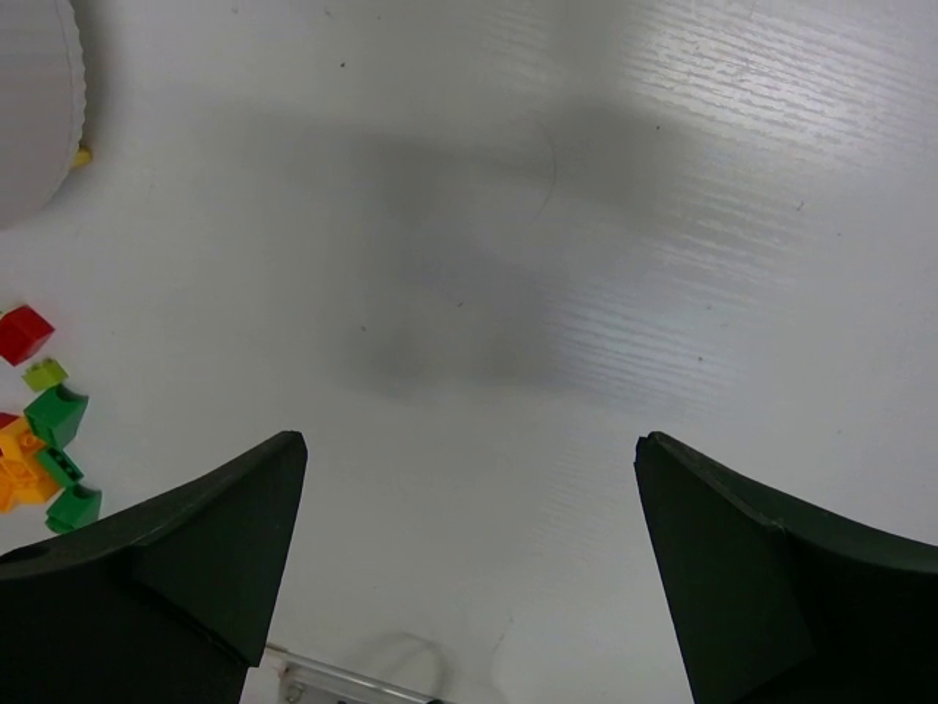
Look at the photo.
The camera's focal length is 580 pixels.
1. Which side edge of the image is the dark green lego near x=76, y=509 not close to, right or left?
Right
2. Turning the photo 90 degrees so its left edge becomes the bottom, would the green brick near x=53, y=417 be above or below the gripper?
Below
